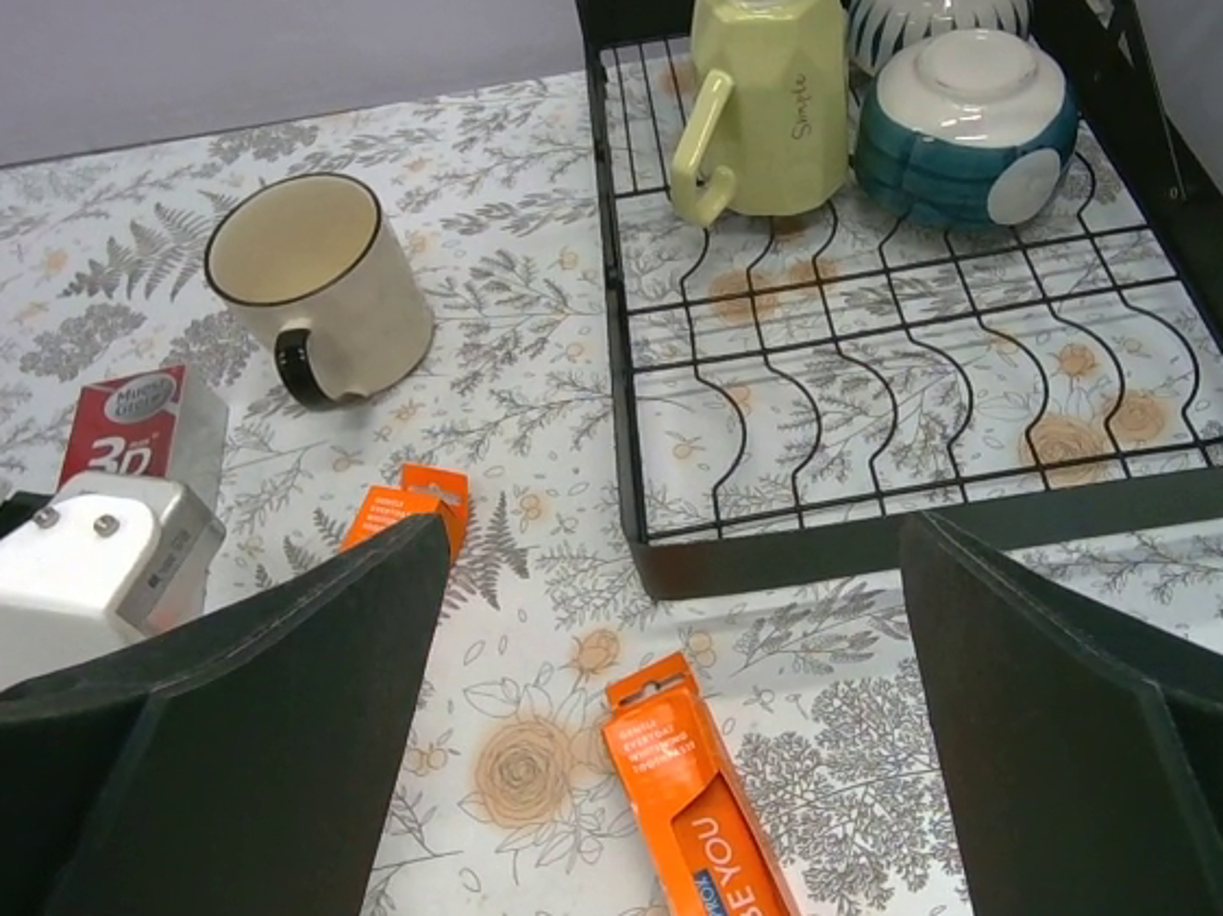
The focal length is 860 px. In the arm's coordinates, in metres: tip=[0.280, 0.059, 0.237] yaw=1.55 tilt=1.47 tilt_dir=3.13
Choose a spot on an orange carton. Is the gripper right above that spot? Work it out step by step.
Orange carton: pixel (712, 856)
Going straight down, the gripper lands at: (744, 789)
Gap right in the picture ≈ -0.011 m
Gap up in the picture ≈ -0.024 m
Picture right, in the arm's axes = (cos(yaw), sin(yaw)) = (cos(1.55), sin(1.55)) = (0.021, 1.000)
Picture up, in the arm's axes = (-sin(yaw), cos(yaw)) = (-1.000, 0.021)
Move = gap right * picture right + gap up * picture up = -0.011 * (0.021, 1.000) + (-0.024) * (-1.000, 0.021) = (0.024, -0.012) m
Target = tip + move = (0.280, 0.059) + (0.024, -0.012) = (0.304, 0.047) m
Length of the move = sqrt(0.024^2 + (-0.012)^2) = 0.027 m
Lined up (within 0.02 m)? 0.027 >= 0.02, so no
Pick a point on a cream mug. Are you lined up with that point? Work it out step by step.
Cream mug: pixel (307, 264)
Going straight down, the gripper lands at: (744, 789)
Gap right in the picture ≈ -0.215 m
Gap up in the picture ≈ 0.253 m
Picture right, in the arm's axes = (cos(yaw), sin(yaw)) = (cos(1.55), sin(1.55)) = (0.021, 1.000)
Picture up, in the arm's axes = (-sin(yaw), cos(yaw)) = (-1.000, 0.021)
Move = gap right * picture right + gap up * picture up = -0.215 * (0.021, 1.000) + 0.253 * (-1.000, 0.021) = (-0.258, -0.210) m
Target = tip + move = (0.280, 0.059) + (-0.258, -0.210) = (0.022, -0.151) m
Length of the move = sqrt((-0.258)^2 + (-0.210)^2) = 0.333 m
Lined up (within 0.02 m)? 0.333 >= 0.02, so no
